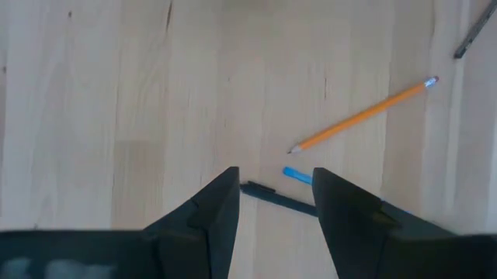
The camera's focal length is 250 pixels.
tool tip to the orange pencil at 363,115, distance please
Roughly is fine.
The gap is 20 cm.
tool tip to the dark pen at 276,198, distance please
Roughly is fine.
The gap is 16 cm.
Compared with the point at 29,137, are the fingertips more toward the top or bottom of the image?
The fingertips are nearer the bottom of the image than the point at 29,137.
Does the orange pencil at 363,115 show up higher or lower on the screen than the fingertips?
In the photo, the orange pencil at 363,115 appears higher than the fingertips.
